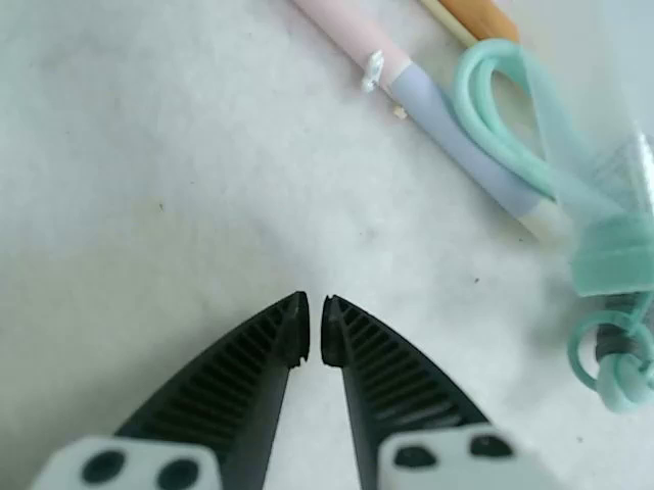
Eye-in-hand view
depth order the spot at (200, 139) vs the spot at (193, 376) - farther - the spot at (200, 139)
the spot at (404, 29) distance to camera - 15 cm
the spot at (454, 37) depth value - 15 cm
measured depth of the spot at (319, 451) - 14 cm
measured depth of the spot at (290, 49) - 15 cm
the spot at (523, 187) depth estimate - 14 cm
